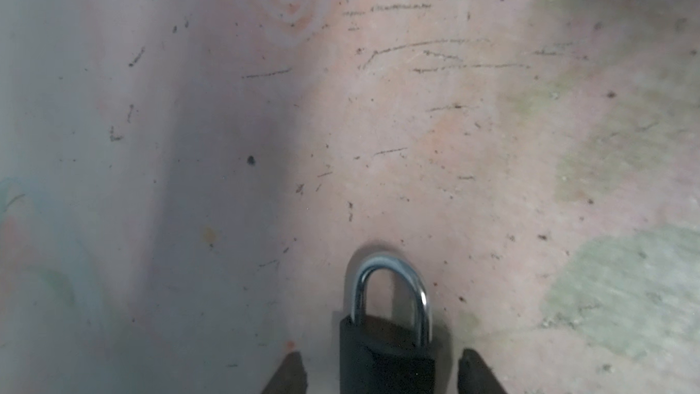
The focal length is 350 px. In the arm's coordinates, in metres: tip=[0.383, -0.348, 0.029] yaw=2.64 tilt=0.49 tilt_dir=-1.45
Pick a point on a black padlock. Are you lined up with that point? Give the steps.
Black padlock: at (386, 368)
Spot straight below the gripper: (380, 358)
Gap right in the picture ≈ 0.001 m
Gap up in the picture ≈ -0.003 m
Picture right, in the arm's axes = (cos(yaw), sin(yaw)) = (cos(2.64), sin(2.64)) = (-0.877, 0.481)
Picture up, in the arm's axes = (-sin(yaw), cos(yaw)) = (-0.481, -0.877)
Move = gap right * picture right + gap up * picture up = 0.001 * (-0.877, 0.481) + (-0.003) * (-0.481, -0.877) = (0.001, 0.003) m
New position = tip + move = (0.383, -0.348) + (0.001, 0.003) = (0.384, -0.345) m
Distance to move = sqrt(0.001^2 + 0.003^2) = 0.003 m
Lined up (within 0.02 m)? 0.003 < 0.02, so yes
